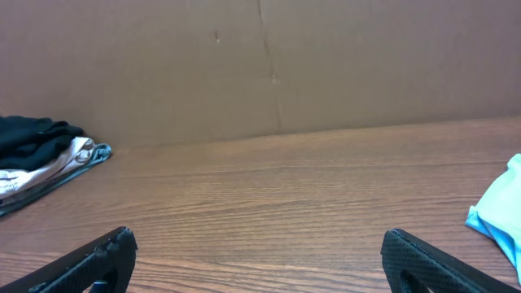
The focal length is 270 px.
How far must the fingertips go to be at the cloth @ 494,216?
A: 1362 mm
B: 670 mm
C: 330 mm
D: 2765 mm
-> C
